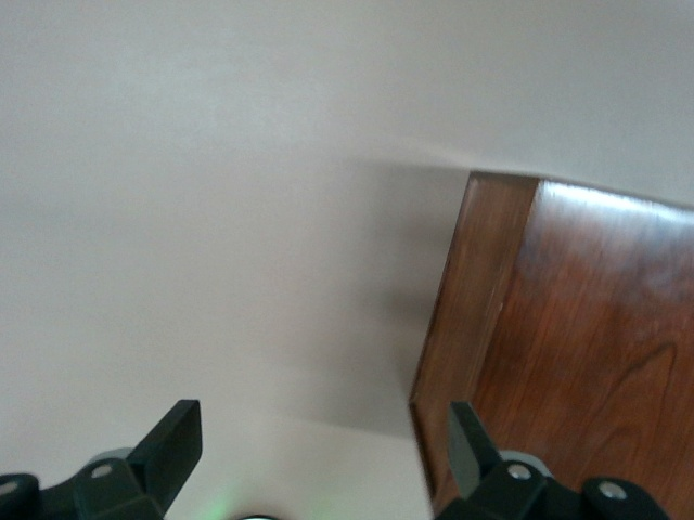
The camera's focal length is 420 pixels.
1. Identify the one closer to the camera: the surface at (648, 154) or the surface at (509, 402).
the surface at (509, 402)
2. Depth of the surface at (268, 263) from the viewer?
57.8 centimetres
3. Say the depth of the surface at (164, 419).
13.2 centimetres
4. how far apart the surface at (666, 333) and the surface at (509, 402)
14.9 centimetres
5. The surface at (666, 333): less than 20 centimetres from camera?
no
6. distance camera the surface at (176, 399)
63.0 centimetres
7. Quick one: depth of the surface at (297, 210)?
56.0 centimetres
